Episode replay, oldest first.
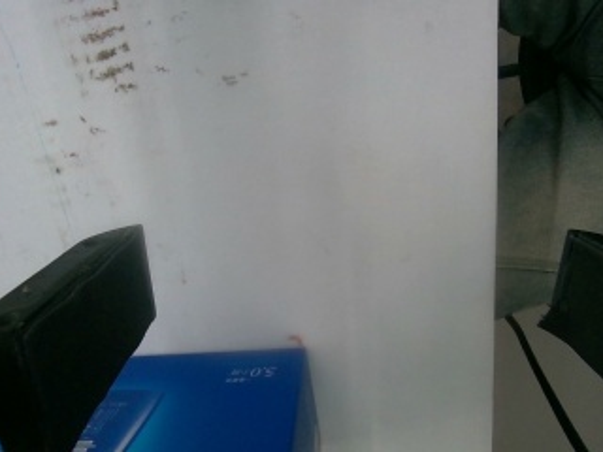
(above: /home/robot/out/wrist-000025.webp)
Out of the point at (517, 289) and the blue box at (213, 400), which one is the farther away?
The point at (517, 289)

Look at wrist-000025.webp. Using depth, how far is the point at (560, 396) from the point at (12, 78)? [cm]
Around 129.6 centimeters

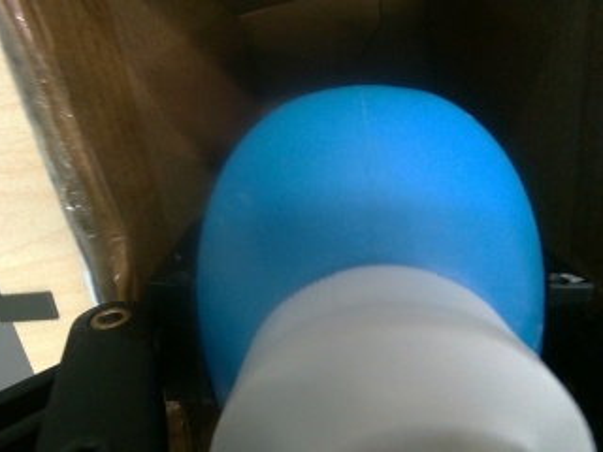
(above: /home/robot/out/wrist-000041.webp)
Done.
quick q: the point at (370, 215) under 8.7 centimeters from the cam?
Yes

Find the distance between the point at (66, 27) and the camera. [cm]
Around 6.8 centimeters

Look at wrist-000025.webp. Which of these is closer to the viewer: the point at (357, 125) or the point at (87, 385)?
The point at (87, 385)

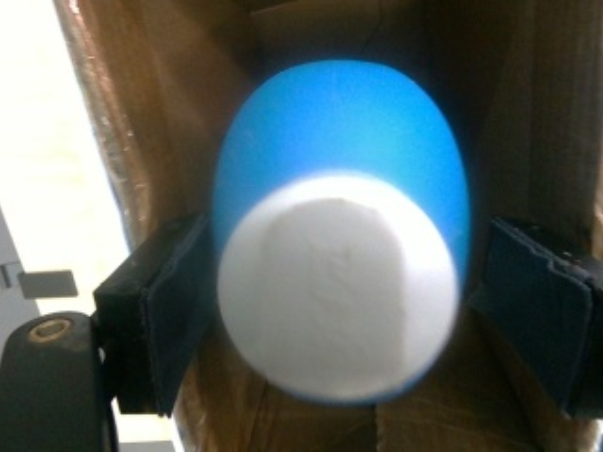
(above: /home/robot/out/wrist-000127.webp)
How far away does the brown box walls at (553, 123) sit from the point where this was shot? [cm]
Around 9.1 centimeters

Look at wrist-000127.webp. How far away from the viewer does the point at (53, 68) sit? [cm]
Around 26.0 centimeters

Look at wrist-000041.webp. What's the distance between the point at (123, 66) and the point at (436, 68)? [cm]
Around 15.7 centimeters

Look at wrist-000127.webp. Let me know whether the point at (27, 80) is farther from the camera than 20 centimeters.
Yes

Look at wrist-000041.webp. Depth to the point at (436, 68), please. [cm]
Around 19.6 centimeters

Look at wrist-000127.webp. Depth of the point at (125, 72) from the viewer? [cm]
Around 8.8 centimeters

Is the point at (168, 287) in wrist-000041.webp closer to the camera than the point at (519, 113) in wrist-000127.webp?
Yes

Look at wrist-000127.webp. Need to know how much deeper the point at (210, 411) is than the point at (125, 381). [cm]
Around 4.4 centimeters

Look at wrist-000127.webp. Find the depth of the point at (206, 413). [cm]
Around 11.1 centimeters

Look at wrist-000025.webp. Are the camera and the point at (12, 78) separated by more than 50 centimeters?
No

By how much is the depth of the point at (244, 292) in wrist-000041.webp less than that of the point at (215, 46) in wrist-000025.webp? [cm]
17.6 centimeters

